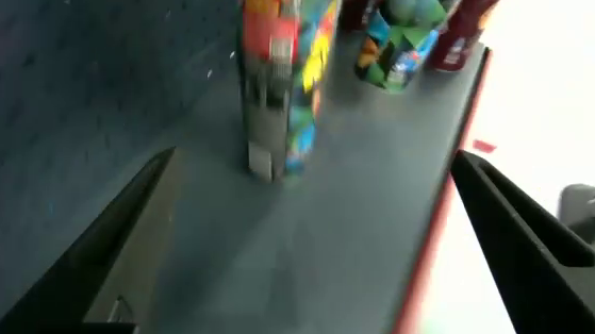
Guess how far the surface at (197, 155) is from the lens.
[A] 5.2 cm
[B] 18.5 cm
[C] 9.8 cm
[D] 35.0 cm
[D] 35.0 cm
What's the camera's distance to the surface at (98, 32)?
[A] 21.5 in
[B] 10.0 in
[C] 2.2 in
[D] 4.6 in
[B] 10.0 in
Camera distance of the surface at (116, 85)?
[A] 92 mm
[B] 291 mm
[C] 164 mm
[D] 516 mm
[B] 291 mm
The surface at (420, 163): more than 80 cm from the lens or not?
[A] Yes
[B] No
[B] No
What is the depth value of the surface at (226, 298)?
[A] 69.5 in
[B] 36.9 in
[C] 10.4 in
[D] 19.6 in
[C] 10.4 in
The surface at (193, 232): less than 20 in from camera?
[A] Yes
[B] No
[A] Yes
